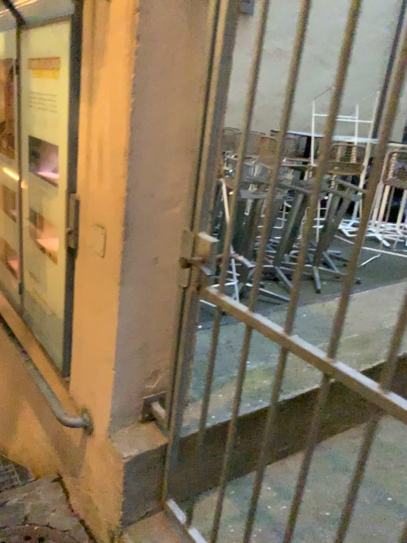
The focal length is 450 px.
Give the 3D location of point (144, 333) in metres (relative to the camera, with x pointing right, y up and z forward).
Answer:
(-0.20, -0.23, 1.51)

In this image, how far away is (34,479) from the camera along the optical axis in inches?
87.2

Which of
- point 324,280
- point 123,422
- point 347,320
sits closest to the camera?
point 123,422

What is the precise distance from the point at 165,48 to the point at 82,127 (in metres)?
0.39

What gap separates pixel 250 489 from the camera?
69.2 inches

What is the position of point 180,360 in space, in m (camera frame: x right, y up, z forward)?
(-0.07, -0.29, 1.39)

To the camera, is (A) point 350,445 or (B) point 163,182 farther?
(A) point 350,445

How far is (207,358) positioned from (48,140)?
101 centimetres

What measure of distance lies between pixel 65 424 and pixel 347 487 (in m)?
1.17

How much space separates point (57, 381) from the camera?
1.81m

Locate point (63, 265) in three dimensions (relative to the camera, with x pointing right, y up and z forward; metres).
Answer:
(-0.52, 0.00, 1.67)

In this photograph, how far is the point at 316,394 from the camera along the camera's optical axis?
6.39ft

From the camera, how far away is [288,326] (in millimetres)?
1671

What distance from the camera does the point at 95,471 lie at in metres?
1.61

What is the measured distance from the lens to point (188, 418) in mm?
1640

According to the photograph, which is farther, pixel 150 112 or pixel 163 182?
pixel 163 182

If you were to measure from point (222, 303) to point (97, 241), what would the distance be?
0.48 metres

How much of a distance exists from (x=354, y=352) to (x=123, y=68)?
1723 millimetres

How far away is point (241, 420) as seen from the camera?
179 cm

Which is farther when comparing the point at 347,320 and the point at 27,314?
the point at 347,320

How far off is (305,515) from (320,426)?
0.47 meters

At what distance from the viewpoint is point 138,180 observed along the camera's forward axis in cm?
131

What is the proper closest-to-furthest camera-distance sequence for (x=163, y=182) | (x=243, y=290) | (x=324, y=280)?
1. (x=163, y=182)
2. (x=243, y=290)
3. (x=324, y=280)
